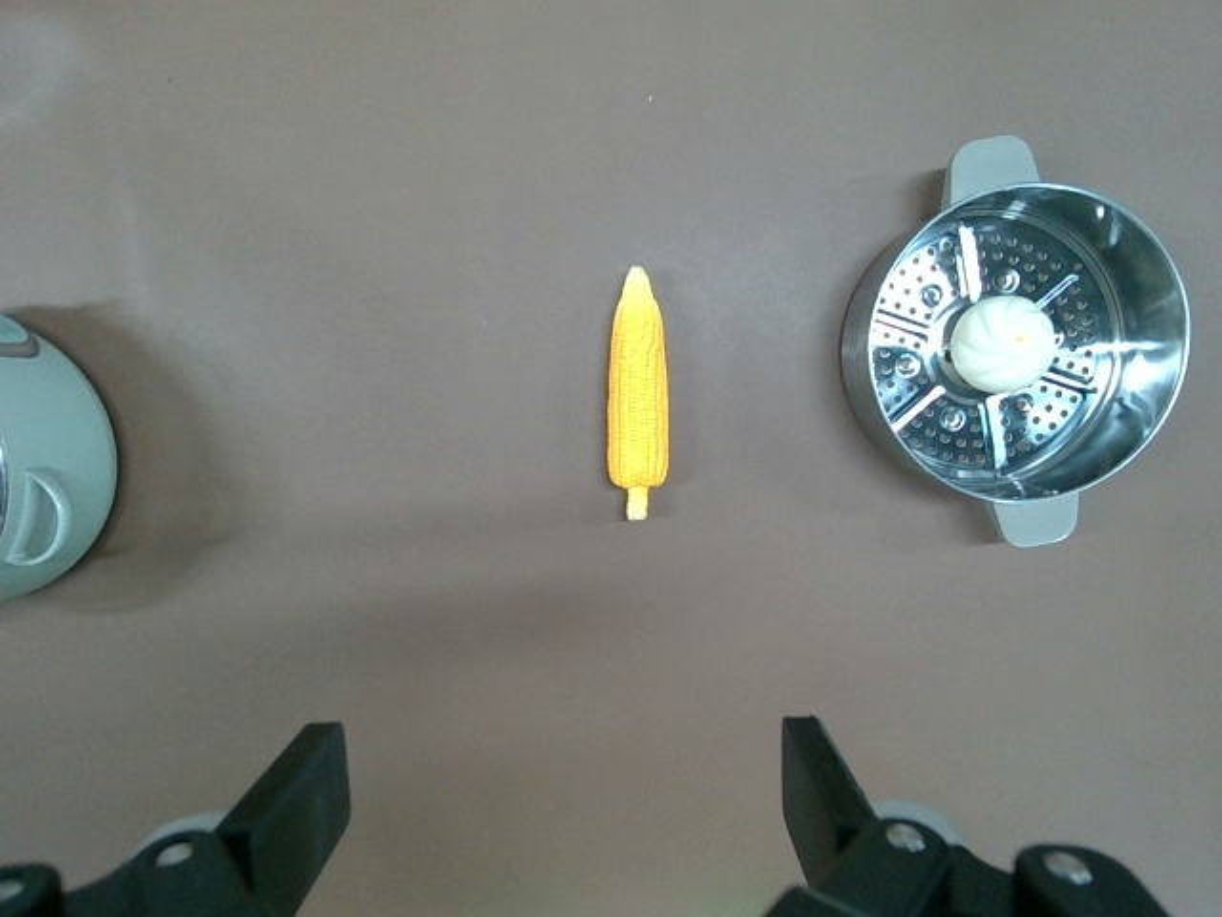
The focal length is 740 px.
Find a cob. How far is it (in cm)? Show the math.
Position in the image: (638, 392)
Edges: (637, 266), (637, 518)
Apparent size = 518 − 266 = 252 px
True size ≈ 20.5 cm
Distance from the camera = focal length × true size ÷ apparent size = 740 × 20.5 ÷ 252 = 60.2 cm
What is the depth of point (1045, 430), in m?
0.619
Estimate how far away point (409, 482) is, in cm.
64.4
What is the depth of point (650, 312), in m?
0.586
